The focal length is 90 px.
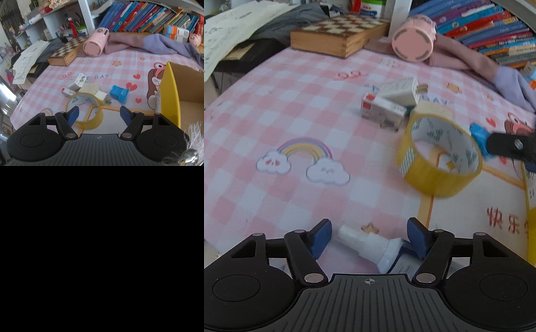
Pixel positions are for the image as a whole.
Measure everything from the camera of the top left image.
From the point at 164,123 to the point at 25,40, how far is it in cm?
158.2

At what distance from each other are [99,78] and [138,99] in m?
0.147

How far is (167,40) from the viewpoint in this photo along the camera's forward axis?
32.4cm

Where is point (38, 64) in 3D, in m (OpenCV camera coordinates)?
(-0.382, -0.130, 0.508)

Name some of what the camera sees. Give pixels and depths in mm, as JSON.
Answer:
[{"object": "tape roll", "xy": [84, 109], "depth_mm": 254}]

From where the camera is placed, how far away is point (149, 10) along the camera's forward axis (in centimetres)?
32.5

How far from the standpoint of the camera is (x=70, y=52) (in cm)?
42.0

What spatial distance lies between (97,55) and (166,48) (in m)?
0.327

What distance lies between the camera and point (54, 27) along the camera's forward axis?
66.1 cm

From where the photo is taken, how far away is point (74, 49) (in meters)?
0.442

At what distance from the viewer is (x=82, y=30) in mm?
564

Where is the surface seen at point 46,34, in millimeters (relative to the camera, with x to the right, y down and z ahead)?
(-498, -480, 716)

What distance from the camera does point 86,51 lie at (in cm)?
40.3

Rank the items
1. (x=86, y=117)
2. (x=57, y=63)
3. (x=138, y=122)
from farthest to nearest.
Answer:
(x=57, y=63) → (x=86, y=117) → (x=138, y=122)

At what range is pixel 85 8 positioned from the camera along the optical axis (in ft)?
1.228

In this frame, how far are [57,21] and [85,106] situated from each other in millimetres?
825

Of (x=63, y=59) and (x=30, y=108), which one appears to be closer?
(x=30, y=108)

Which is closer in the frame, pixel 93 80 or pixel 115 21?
pixel 93 80
